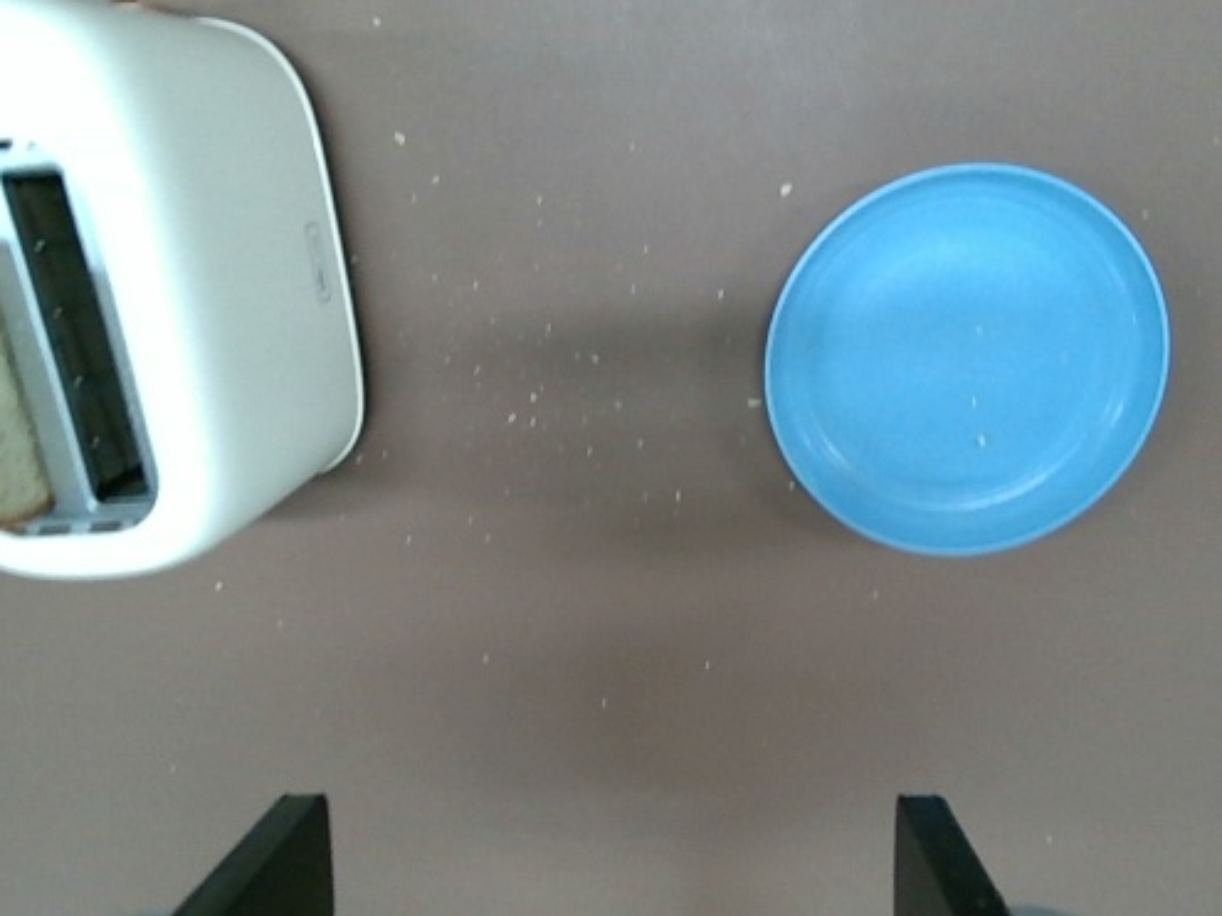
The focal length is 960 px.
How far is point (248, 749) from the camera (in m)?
0.61
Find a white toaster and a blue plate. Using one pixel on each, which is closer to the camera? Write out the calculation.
White toaster: at (176, 322), depth ≈ 35.7 cm
Blue plate: at (968, 359), depth ≈ 49.4 cm
Compare the depths: 35.7 < 49.4
Closer: white toaster
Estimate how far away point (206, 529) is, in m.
0.39
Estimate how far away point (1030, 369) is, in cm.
49.2
